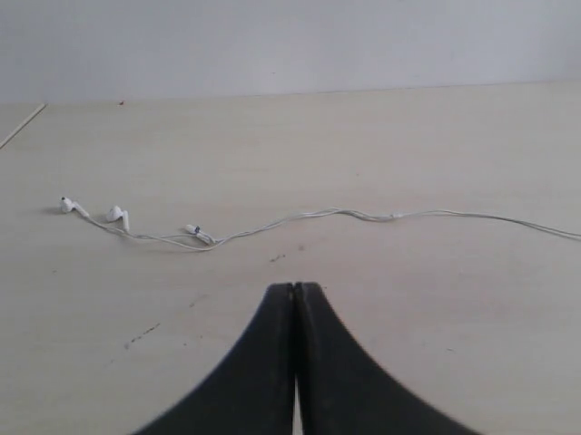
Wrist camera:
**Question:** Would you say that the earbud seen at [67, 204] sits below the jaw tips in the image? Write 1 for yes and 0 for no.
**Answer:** 0

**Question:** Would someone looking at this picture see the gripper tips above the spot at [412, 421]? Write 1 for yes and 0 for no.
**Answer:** 1

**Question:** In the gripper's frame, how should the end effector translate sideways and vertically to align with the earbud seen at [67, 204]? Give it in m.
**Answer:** Left by 0.232m, then down by 0.099m

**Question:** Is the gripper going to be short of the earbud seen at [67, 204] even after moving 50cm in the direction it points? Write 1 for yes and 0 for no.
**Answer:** 0

